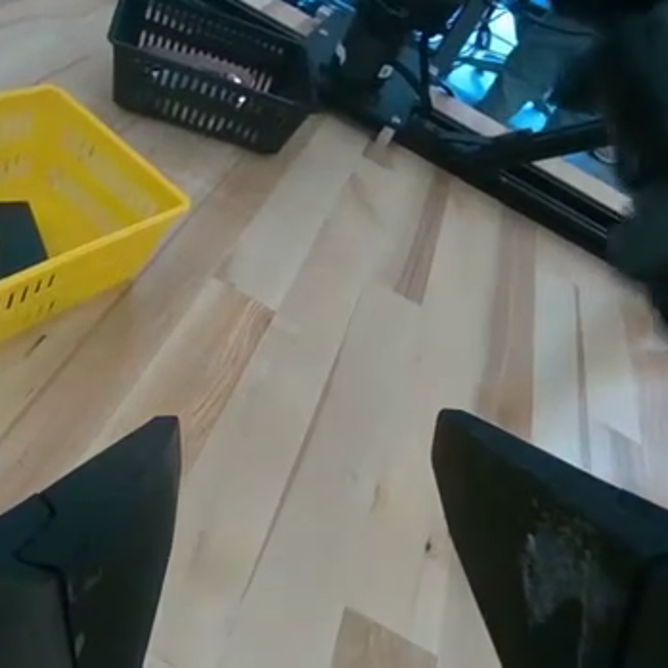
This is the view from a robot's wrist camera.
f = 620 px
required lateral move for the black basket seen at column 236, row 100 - Left
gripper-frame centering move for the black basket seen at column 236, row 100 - Left by 2.8 cm / up by 5.8 cm
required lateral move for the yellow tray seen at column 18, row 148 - Left
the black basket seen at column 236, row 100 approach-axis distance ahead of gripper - 37.8 cm
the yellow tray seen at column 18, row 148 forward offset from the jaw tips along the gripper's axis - 25.9 cm
